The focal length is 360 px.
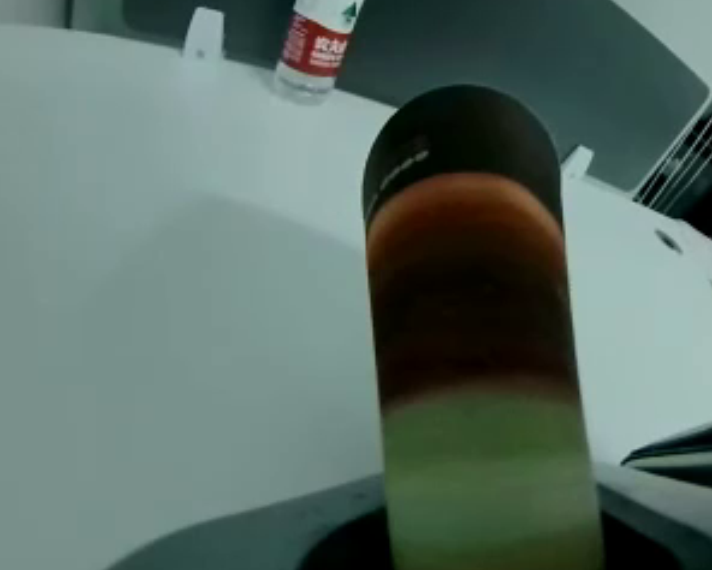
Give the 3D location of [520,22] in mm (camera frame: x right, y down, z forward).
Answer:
(171, -321, 342)

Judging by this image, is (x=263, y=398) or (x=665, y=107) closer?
(x=263, y=398)

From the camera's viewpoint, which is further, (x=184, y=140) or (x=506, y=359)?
(x=184, y=140)

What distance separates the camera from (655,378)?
0.778 ft

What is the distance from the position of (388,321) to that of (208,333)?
13.7cm

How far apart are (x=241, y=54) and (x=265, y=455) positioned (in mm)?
427

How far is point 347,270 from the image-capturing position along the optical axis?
24.9cm

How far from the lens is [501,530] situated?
0.202 feet

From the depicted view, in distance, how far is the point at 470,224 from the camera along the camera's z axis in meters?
0.086

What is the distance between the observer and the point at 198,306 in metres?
0.207

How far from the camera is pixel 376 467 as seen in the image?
0.548 feet

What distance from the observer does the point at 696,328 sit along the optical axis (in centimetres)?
30.5

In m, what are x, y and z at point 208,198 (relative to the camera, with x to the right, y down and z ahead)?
(-0.105, -0.058, 0.262)

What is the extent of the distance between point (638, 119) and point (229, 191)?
0.561m

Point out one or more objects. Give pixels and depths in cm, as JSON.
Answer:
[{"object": "dark partition panel", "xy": [525, 15], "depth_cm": 33.4}]

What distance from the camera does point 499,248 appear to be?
8.3 cm

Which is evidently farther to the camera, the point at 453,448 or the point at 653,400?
the point at 653,400

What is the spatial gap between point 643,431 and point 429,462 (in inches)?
9.43
